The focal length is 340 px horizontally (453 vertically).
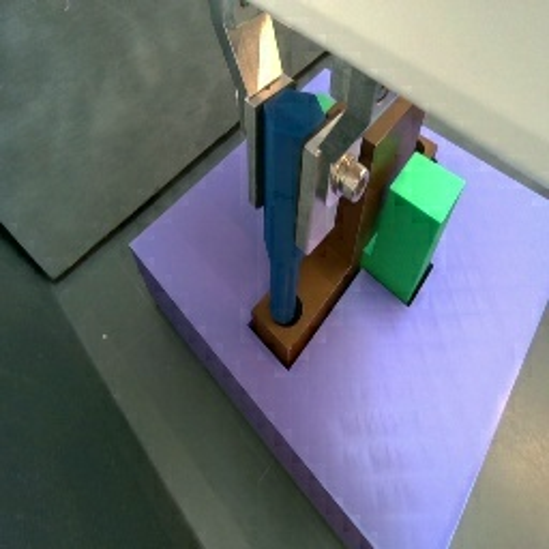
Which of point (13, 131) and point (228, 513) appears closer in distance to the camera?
point (228, 513)

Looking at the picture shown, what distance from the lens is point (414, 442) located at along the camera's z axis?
17.3cm

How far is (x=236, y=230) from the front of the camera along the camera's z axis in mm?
241

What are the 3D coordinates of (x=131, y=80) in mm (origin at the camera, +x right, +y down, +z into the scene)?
(-129, -139, 315)

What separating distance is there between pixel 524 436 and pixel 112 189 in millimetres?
357

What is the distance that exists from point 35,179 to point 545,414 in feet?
1.349

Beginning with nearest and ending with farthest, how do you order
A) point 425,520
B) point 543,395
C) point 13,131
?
point 425,520, point 543,395, point 13,131

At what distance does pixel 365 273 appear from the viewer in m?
0.221

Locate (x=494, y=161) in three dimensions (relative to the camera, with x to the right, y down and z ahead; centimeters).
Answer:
(23.3, -8.9, 34.3)

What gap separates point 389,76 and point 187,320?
0.564 feet

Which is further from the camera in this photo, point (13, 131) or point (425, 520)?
point (13, 131)

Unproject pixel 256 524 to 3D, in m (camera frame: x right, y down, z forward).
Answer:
(-0.007, 0.114, 0.206)

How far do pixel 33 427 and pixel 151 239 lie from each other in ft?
0.376

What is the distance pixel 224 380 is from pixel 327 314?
0.247 feet

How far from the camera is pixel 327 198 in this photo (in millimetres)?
124

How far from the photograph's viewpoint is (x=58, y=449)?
0.530ft

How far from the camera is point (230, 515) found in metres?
0.208

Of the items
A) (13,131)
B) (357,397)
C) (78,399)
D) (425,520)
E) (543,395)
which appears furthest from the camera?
(13,131)

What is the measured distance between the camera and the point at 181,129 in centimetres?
34.1

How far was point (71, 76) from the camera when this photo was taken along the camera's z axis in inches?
11.39

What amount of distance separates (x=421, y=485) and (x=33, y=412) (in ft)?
0.633

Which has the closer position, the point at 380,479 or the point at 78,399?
the point at 380,479

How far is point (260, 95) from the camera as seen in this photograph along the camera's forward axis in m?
0.128
